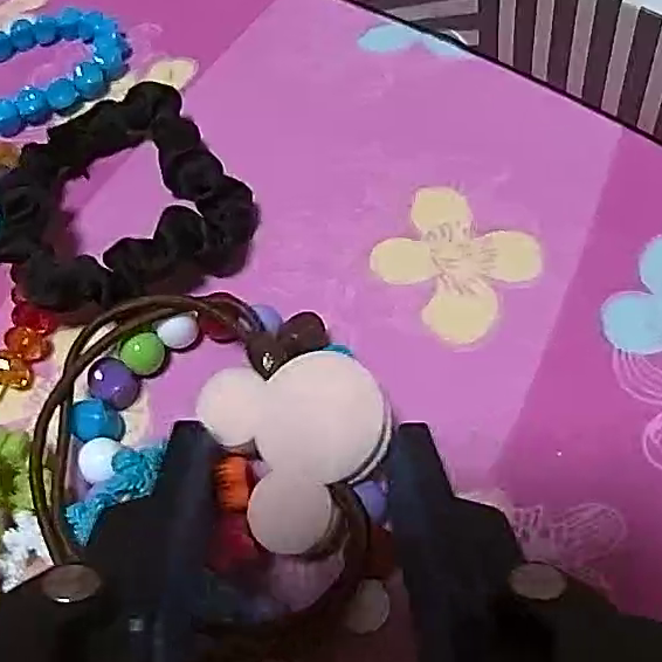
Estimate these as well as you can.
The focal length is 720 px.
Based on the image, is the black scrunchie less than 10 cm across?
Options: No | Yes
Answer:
Yes
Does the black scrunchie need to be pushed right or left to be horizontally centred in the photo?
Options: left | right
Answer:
right
